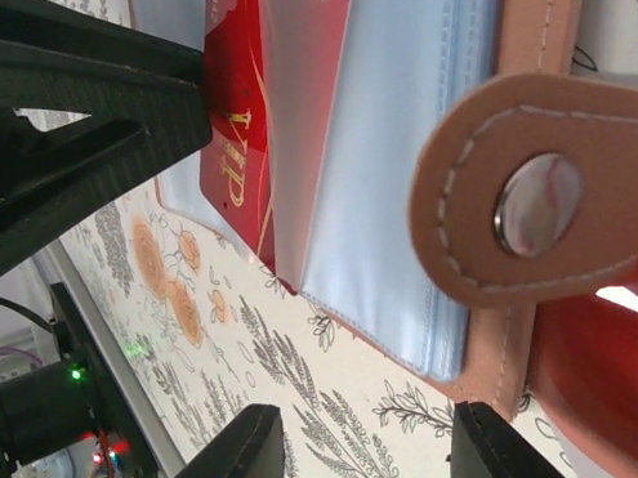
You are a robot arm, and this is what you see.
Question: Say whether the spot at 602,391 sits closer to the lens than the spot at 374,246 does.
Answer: yes

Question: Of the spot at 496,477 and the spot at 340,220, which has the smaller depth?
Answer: the spot at 496,477

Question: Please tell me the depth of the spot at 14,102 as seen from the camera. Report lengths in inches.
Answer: 4.8 in

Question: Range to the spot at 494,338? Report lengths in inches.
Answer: 3.9 in

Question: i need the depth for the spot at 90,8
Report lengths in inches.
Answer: 9.9 in

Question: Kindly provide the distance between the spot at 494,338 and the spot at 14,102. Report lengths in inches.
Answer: 4.3 in

